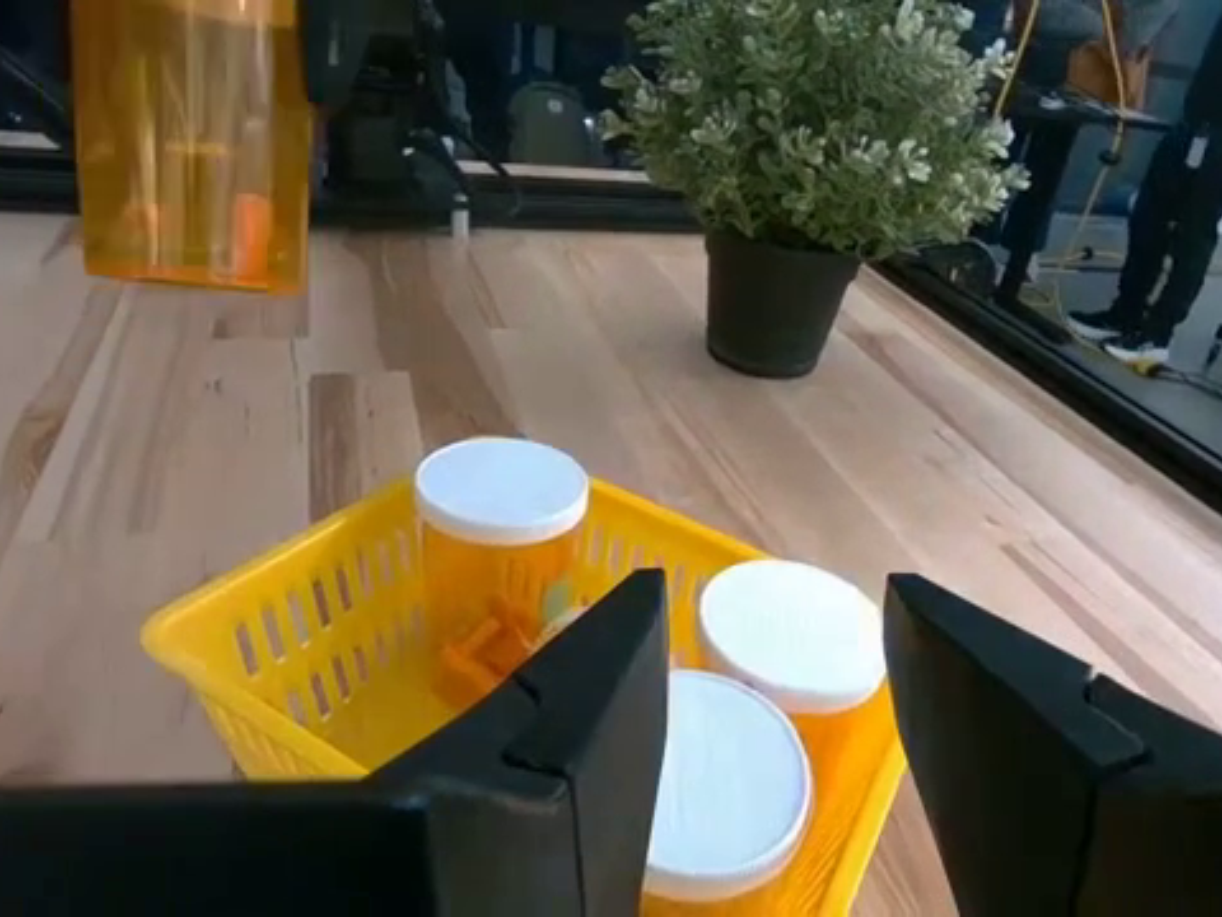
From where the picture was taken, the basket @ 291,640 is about 21 centimeters away.
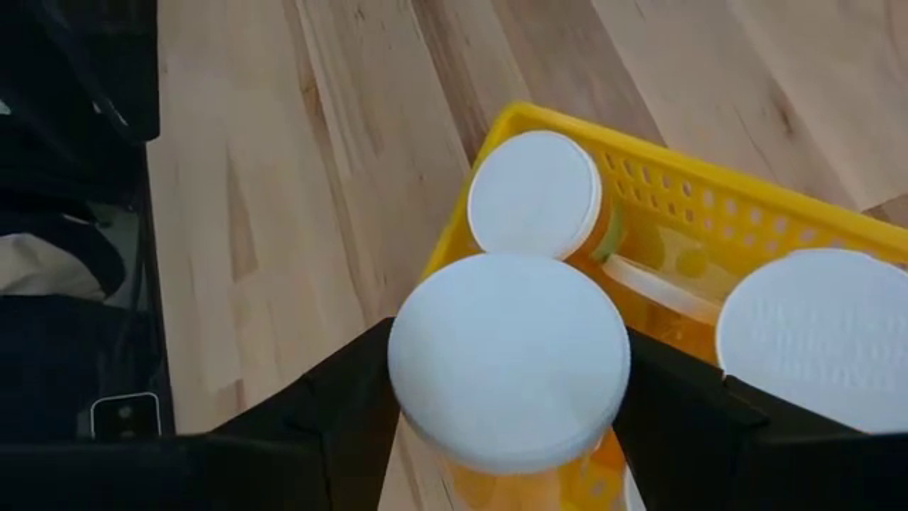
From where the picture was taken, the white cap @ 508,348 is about 8 centimeters away.
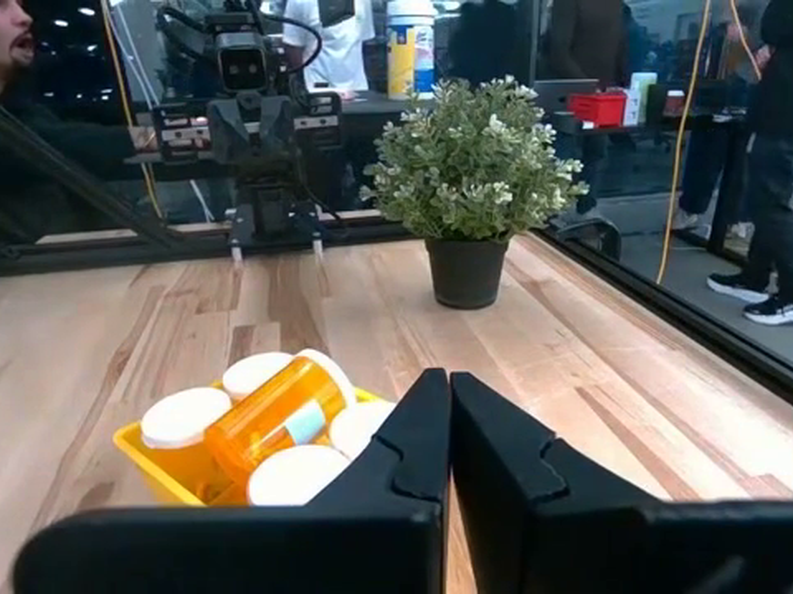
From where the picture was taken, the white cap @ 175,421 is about 27 centimeters away.
